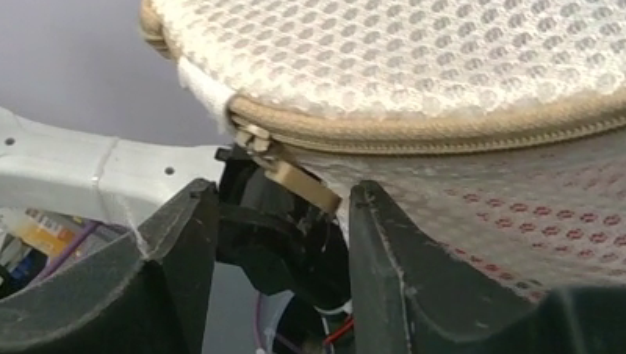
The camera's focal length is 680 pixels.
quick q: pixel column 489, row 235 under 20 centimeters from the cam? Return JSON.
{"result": true}
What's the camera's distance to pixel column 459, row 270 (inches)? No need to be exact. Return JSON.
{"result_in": 4}
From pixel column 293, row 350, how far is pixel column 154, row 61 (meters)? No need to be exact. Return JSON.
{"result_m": 0.35}
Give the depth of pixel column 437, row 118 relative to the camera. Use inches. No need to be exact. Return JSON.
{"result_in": 5}
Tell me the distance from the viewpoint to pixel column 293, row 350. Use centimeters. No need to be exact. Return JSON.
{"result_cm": 57}
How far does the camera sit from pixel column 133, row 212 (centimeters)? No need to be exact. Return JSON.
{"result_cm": 48}
